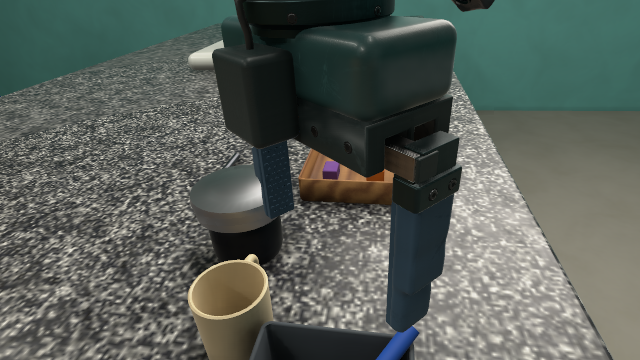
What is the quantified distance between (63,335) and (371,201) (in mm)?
493

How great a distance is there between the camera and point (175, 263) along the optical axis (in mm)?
571

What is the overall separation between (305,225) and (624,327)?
1.572 metres

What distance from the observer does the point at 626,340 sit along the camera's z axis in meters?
1.417

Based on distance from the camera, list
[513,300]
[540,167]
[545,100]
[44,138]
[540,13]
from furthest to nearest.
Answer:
[545,100] > [540,13] > [540,167] > [44,138] > [513,300]

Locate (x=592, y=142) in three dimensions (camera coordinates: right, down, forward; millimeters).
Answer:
(2142, -295, 2897)

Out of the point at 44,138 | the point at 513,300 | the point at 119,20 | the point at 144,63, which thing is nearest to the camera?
the point at 513,300

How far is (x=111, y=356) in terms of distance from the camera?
435 mm

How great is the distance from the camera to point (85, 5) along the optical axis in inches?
149.46

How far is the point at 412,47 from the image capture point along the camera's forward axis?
119 mm

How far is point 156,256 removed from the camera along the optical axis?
1.928 feet

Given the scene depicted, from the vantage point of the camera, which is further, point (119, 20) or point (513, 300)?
point (119, 20)

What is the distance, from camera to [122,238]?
63.4 cm

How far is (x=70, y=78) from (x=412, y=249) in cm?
206.1

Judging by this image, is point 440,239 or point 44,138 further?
point 44,138

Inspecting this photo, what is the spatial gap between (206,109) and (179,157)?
36.2cm

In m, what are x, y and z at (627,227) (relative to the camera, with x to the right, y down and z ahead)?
(1.660, 0.256, 1.991)

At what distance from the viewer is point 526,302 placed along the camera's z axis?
1.541 ft

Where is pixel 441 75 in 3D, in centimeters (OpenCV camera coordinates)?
(4.4, -3.8, 13.3)

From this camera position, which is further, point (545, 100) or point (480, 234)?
point (545, 100)

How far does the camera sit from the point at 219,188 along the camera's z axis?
0.521 meters

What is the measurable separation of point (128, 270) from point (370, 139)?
0.558 m

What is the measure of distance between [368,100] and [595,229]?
7.875 feet
